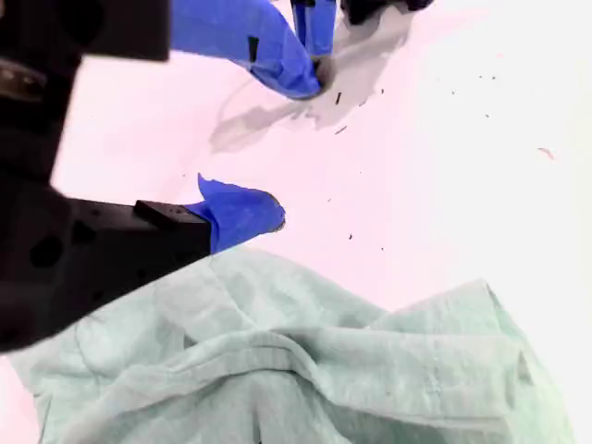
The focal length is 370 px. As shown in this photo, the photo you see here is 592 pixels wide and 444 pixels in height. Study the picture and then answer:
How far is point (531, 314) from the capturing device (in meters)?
0.158

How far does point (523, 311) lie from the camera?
16.0 centimetres

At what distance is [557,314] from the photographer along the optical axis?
155mm
